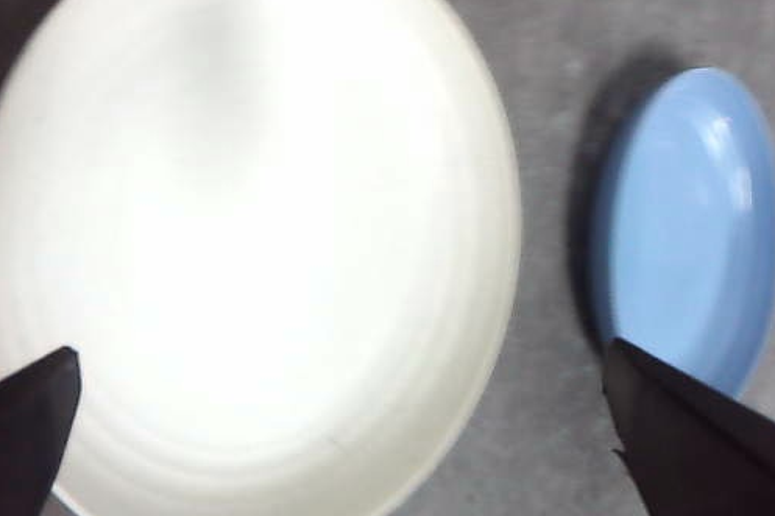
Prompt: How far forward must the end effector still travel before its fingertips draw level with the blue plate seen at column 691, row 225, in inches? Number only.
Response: 11.2

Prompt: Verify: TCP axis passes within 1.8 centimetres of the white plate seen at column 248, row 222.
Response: No.

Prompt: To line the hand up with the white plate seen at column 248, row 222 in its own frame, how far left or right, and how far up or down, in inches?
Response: left by 1.3; down by 0.9

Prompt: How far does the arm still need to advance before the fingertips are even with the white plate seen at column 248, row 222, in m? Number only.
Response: 0.117

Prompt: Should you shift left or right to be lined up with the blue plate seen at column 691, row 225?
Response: right

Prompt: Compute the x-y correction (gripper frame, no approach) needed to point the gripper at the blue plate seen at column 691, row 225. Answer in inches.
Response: right by 8.0; down by 3.8

